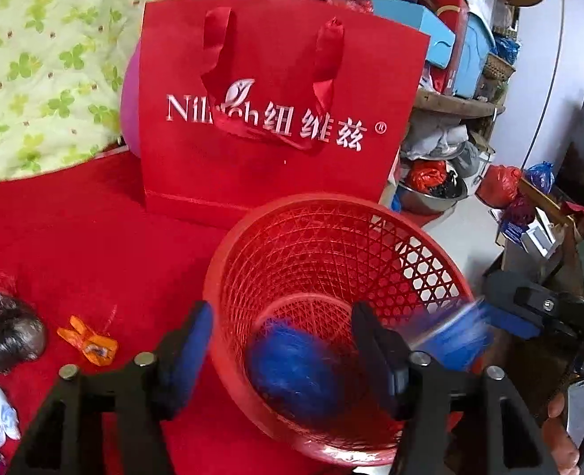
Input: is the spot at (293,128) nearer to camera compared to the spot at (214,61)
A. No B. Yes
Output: A. No
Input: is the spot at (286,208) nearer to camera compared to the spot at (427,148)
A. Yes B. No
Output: A. Yes
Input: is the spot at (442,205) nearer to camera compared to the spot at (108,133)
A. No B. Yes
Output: A. No
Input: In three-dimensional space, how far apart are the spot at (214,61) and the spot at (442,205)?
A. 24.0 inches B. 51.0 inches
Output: B. 51.0 inches
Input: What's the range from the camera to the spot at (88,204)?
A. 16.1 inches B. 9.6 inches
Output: A. 16.1 inches
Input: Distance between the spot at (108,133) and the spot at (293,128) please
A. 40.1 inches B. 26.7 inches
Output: B. 26.7 inches
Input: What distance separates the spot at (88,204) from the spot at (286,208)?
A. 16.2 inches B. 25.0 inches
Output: A. 16.2 inches
